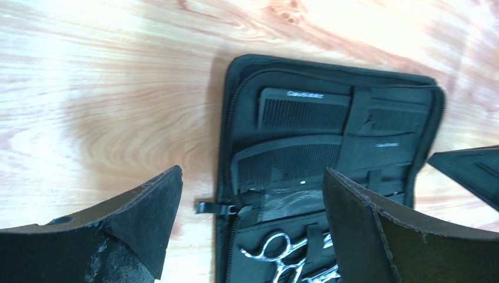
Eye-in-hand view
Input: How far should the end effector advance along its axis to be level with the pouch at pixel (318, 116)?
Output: 56 millimetres.
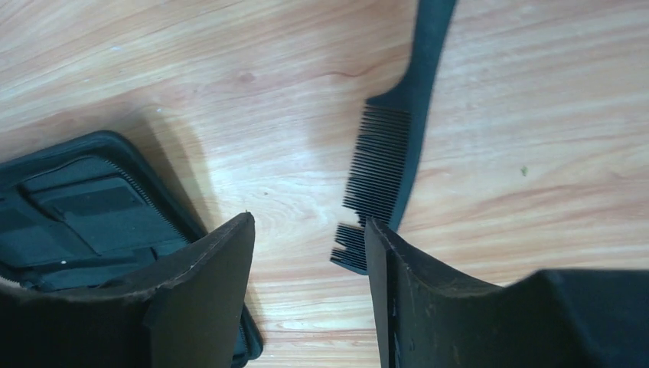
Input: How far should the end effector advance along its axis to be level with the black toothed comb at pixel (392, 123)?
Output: 53 millimetres.
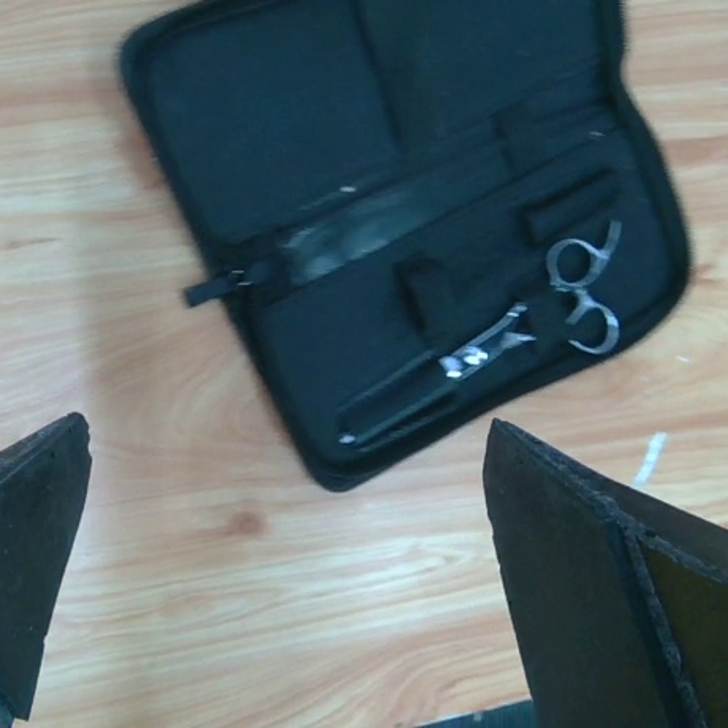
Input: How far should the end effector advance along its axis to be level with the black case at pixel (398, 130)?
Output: 186 millimetres.
